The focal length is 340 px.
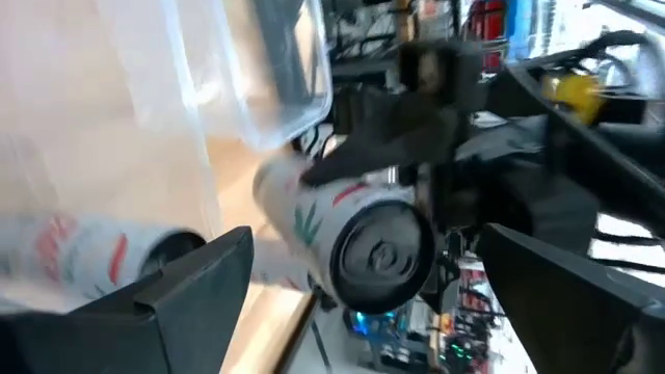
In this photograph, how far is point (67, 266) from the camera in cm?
20.0

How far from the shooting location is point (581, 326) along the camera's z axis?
0.069 m

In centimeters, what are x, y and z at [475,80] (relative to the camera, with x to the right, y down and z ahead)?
(7.4, -5.3, 17.0)

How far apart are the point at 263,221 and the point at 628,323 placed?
53.7 cm

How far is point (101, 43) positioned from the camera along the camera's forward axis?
31.6 centimetres

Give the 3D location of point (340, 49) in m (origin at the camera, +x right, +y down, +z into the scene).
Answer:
(0.089, -1.043, 2.580)

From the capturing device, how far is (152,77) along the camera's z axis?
1.206 ft

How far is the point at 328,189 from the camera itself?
164 millimetres

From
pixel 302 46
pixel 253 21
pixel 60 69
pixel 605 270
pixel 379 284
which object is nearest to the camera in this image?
pixel 605 270

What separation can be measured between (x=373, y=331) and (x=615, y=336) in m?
3.536

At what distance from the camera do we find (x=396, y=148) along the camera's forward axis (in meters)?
0.182

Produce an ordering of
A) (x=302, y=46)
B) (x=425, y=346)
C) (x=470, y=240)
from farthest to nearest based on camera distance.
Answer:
(x=425, y=346), (x=302, y=46), (x=470, y=240)

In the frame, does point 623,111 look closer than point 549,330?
No

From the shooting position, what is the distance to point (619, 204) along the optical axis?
0.614ft

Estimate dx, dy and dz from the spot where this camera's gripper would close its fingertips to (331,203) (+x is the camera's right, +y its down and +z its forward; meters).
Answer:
(-0.009, -0.011, 0.043)

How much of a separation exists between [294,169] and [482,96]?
10.9 cm

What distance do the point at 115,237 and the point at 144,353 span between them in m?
0.166

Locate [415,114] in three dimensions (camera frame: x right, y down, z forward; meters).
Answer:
(0.047, -0.039, 0.183)

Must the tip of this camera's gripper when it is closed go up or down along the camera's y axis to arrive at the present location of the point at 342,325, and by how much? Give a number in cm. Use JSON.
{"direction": "down", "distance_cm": 126.0}

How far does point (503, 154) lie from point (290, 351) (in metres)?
0.563

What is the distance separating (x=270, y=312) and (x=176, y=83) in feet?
1.309

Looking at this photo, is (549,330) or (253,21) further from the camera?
(253,21)

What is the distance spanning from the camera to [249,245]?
4.20 inches

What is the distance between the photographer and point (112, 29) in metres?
0.327

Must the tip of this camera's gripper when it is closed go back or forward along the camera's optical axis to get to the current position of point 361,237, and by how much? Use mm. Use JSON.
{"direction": "forward", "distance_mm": 35}

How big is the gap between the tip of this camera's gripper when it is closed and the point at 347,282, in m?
0.042

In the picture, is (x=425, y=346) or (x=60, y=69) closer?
(x=60, y=69)
